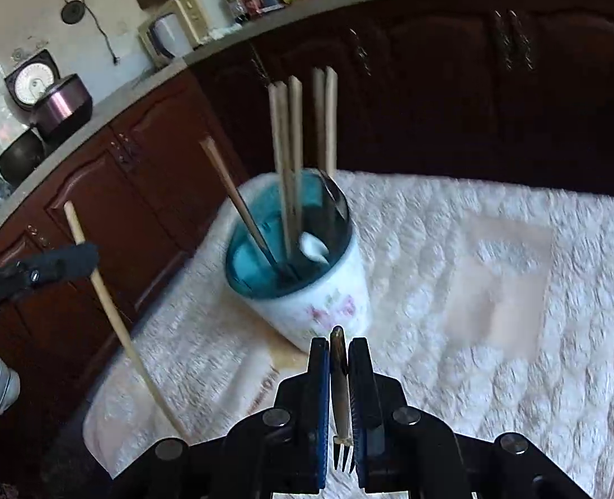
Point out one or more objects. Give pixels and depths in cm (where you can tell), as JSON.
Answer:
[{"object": "small fork", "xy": [341, 401]}, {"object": "teal insert", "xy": [296, 267]}, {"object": "white quilted cloth", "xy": [579, 312], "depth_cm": 23.9}]

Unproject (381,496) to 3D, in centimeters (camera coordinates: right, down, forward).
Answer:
(5.5, 19.2, 21.5)

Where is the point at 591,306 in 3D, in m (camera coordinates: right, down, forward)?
(0.260, 0.050, 0.234)

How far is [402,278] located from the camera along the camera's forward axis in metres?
0.36

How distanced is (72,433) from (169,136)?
4.269 feet

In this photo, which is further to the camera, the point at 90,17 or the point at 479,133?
the point at 90,17

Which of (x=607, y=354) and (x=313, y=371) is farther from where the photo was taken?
(x=607, y=354)

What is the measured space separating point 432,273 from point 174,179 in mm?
1225

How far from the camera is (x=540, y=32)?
20.82 inches

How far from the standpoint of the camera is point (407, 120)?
948 mm

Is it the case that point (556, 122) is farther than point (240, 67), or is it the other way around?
point (240, 67)

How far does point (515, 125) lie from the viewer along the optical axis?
29.46 inches

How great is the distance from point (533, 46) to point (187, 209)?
134.5 centimetres

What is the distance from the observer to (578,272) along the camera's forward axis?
9.90 inches

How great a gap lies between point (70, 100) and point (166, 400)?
3.891 ft

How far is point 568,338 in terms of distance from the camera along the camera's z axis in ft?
0.76

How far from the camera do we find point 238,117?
4.371 ft

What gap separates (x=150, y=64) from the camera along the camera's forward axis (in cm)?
157.5
